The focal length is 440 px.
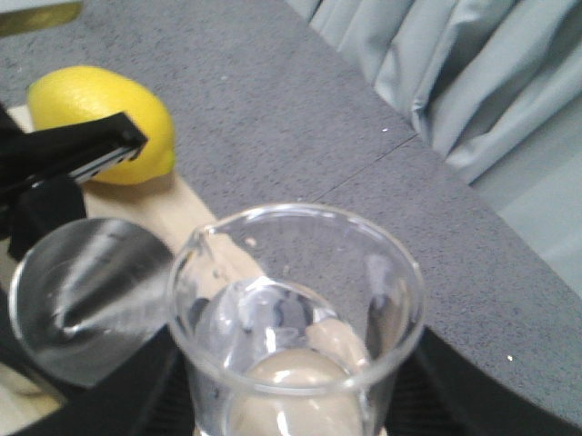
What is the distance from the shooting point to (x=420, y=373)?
0.083 m

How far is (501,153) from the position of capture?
0.491m

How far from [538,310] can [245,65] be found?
390mm

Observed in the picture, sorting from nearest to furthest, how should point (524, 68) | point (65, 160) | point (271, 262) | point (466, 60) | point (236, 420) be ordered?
point (236, 420)
point (271, 262)
point (65, 160)
point (524, 68)
point (466, 60)

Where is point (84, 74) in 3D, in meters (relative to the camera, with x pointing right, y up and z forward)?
(-0.121, 0.077, 0.258)

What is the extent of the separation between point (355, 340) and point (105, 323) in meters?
0.083

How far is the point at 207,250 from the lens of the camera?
0.345ft

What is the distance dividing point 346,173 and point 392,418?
350 mm

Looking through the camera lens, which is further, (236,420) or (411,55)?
(411,55)

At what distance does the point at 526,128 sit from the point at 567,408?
0.267 meters

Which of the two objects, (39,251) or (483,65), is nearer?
(39,251)

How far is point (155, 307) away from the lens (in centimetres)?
14.1

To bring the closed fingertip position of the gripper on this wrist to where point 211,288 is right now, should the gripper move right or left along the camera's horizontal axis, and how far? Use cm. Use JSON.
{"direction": "left", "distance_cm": 2.1}

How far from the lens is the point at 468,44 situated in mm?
462

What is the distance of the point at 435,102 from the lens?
0.529 metres

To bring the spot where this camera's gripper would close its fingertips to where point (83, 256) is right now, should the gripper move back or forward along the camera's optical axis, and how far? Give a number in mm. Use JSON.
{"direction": "forward", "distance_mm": 19}

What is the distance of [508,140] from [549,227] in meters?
0.118

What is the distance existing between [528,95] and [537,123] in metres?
0.030

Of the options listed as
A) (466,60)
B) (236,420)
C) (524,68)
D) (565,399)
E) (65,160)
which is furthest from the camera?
(466,60)

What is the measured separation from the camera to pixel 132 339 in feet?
0.457

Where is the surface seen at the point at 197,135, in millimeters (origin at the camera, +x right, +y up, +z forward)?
(-82, 61, 376)

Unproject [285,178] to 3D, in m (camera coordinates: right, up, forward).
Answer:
(-0.008, 0.027, 0.395)

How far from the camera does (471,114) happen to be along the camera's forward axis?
19.04 inches

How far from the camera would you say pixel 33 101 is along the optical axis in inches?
9.84

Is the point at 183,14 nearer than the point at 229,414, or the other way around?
the point at 229,414

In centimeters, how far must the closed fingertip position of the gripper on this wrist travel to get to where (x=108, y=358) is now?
6.0

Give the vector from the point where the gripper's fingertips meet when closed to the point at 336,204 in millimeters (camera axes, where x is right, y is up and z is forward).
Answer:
(38, 35, 290)
